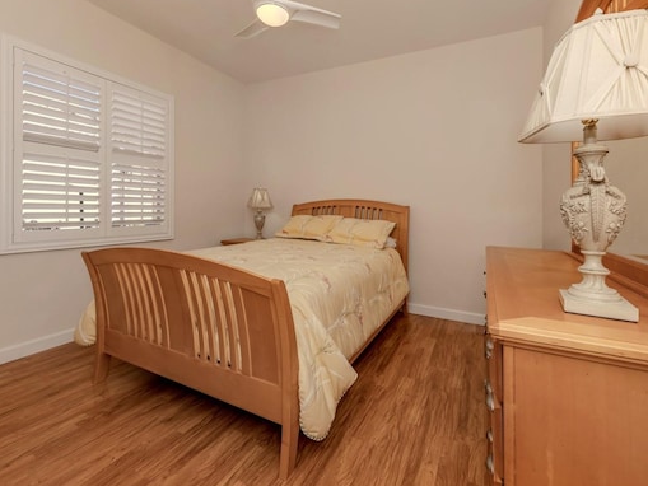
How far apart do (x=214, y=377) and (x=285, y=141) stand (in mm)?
2985

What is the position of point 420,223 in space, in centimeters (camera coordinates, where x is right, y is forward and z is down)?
(99, 304, -20)

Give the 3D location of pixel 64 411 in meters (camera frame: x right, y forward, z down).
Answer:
(-1.32, 1.71, 0.86)

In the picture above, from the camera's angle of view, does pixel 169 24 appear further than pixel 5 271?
Yes

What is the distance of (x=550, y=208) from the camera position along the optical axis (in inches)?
86.7

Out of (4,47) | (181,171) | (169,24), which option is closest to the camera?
(4,47)

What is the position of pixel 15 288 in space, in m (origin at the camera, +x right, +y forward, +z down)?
(-2.12, 2.30, 0.31)

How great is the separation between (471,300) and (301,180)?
7.50ft

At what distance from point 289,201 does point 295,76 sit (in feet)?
4.87

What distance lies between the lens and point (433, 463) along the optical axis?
129 cm

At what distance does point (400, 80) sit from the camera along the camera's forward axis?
3.04 meters

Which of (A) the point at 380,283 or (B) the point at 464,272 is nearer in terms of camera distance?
(A) the point at 380,283

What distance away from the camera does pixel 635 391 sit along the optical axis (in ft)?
1.75

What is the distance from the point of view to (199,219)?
11.8ft

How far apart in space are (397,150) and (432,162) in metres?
0.37

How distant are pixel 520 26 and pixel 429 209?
67.8 inches

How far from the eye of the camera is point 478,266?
111 inches

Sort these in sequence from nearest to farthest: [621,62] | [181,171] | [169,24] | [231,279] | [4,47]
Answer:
[621,62] → [231,279] → [4,47] → [169,24] → [181,171]

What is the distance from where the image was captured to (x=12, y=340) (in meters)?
2.30

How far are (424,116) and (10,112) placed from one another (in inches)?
125

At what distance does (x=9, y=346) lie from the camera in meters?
2.28

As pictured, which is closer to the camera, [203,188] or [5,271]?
[5,271]

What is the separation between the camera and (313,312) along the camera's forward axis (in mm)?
1392
